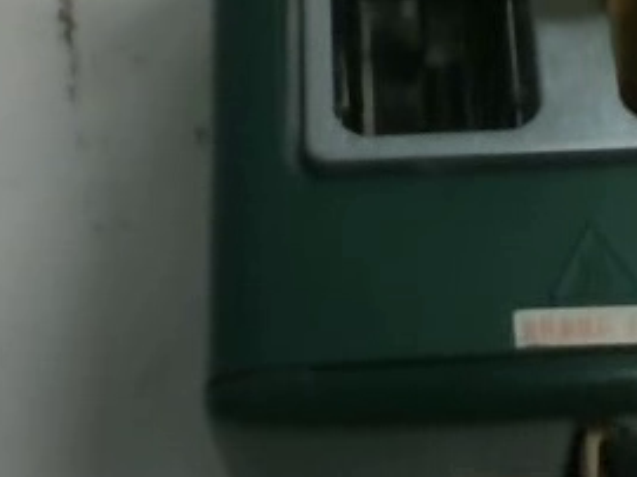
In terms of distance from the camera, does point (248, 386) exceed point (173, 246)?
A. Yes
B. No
B

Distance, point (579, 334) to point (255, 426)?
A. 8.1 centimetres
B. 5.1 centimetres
B

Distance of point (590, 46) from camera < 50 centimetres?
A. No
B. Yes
B

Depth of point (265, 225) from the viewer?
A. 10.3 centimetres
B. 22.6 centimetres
B

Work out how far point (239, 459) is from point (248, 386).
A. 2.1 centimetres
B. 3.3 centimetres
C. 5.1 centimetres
A

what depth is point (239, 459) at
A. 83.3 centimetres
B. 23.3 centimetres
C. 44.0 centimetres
B

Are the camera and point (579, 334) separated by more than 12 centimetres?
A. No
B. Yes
B

